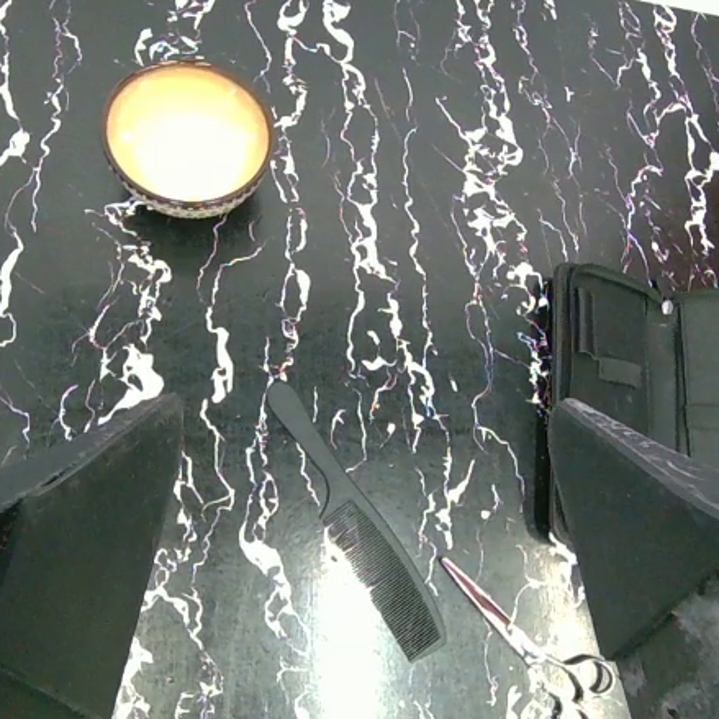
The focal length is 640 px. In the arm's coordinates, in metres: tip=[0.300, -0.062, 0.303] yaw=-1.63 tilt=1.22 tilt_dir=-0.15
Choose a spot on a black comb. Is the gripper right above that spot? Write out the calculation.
Black comb: at (357, 529)
Going straight down, the gripper lands at: (259, 507)
Error right in the image ≈ 0.066 m
Error up in the image ≈ -0.012 m
Image right, in the arm's axes = (cos(yaw), sin(yaw)) = (cos(-1.63), sin(-1.63)) = (-0.059, -0.998)
Image up, in the arm's axes = (-sin(yaw), cos(yaw)) = (0.998, -0.059)
Move = error right × image right + error up × image up = 0.066 × (-0.059, -0.998) + (-0.012) × (0.998, -0.059) = (-0.016, -0.065) m
Goal = tip + move = (0.300, -0.062) + (-0.016, -0.065) = (0.284, -0.127) m
Distance to move = √((-0.016)² + (-0.065)²) = 0.067 m
Lined up (within 0.02 m)? 0.067 ≥ 0.02, so no
